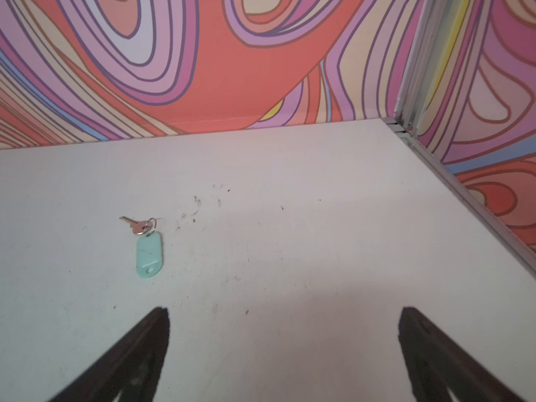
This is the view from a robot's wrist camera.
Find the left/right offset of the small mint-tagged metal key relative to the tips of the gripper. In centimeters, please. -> left: 12.0cm
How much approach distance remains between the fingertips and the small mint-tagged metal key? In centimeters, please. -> roughly 11.6cm
